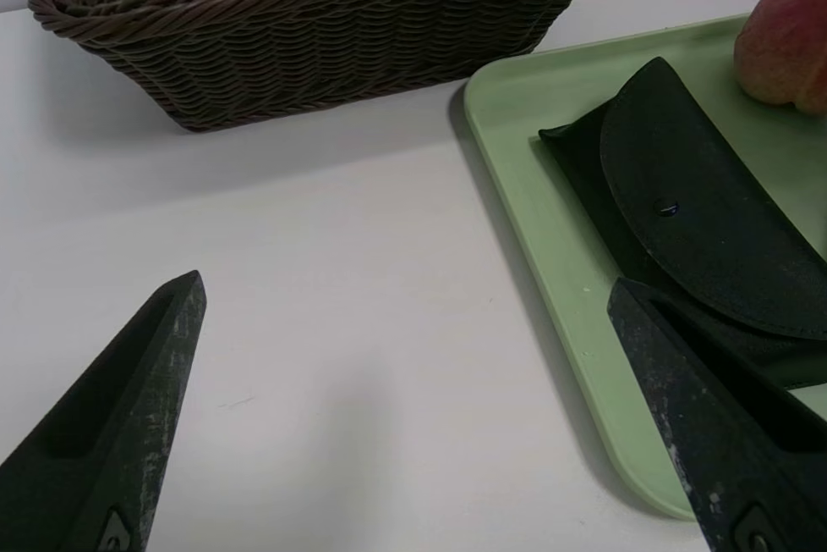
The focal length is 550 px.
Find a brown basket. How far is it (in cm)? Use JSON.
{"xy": [238, 62], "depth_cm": 27.6}
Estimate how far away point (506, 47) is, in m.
0.322
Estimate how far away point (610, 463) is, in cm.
22.8
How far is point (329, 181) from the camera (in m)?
0.307
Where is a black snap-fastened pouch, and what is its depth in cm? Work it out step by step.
Pixel: (699, 235)
Endpoints: (596, 108), (819, 383)
Span in the image = sqrt((819 - 596)^2 + (383 - 108)^2) = 354 px
Actual span ≈ 16.3 cm
Depth = focal length * actual span / span in the image = 550 * 16.3 / 354 = 25.3 cm
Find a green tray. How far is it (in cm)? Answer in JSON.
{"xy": [816, 157], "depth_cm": 29.5}
